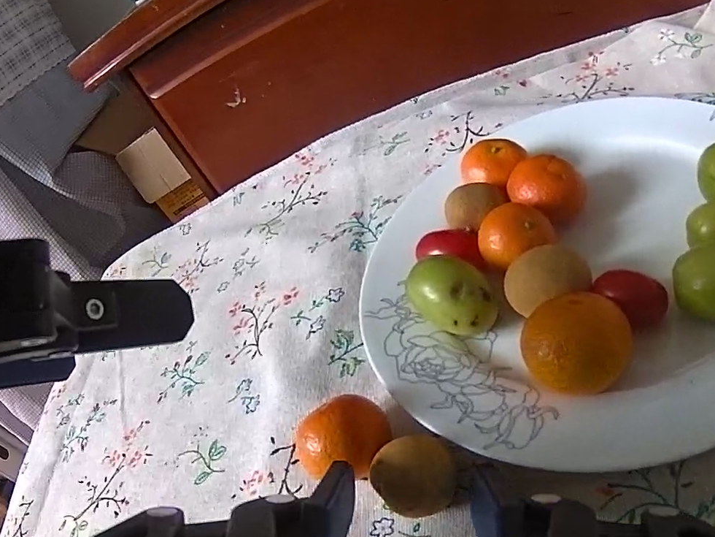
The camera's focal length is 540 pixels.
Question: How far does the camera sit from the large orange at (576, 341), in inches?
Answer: 6.1 inches

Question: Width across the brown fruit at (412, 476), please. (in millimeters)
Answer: 24 millimeters

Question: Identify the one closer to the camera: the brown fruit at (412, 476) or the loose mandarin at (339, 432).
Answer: the brown fruit

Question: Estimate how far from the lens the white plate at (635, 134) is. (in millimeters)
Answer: 237 millimeters

